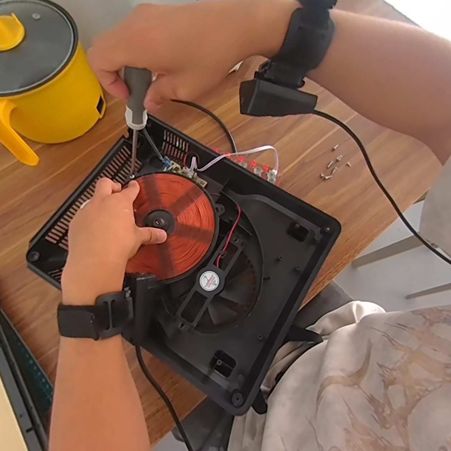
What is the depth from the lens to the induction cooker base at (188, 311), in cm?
38.2
